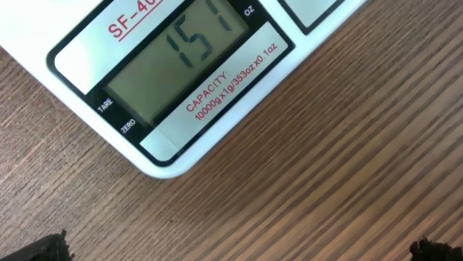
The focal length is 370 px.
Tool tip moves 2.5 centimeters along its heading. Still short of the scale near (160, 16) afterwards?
Yes.
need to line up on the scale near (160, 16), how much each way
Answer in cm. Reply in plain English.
Go 3.0 centimeters left and 5.0 centimeters up.
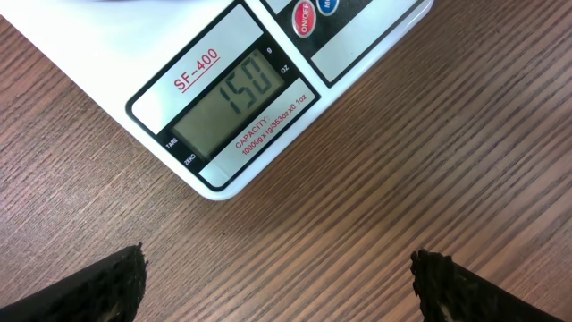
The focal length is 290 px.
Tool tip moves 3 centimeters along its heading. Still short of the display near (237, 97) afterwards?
Yes.
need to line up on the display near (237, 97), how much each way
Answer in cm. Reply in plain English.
Go 2.1 centimeters left and 4.1 centimeters up.
